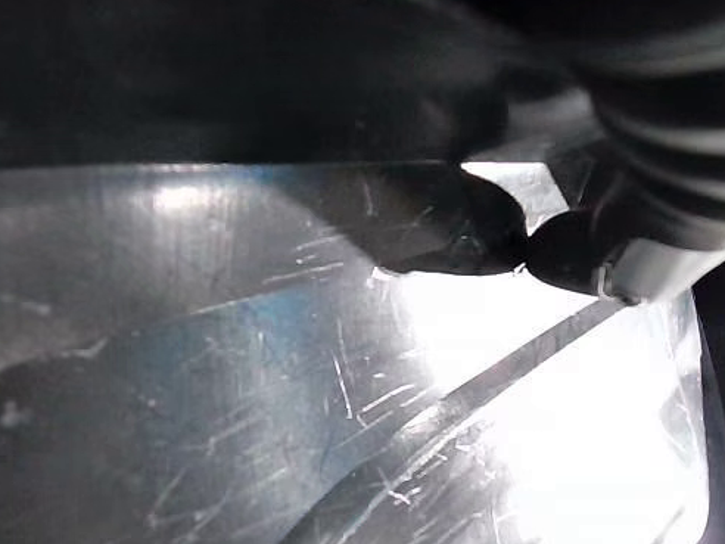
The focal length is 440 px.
- distance camera to the surface at <2, 333> (cm): 7.2
- the surface at <550, 143> to the surface at <2, 333> straight line (cm): 13.7
- the surface at <30, 80> → the surface at <31, 329> length (cm): 3.8
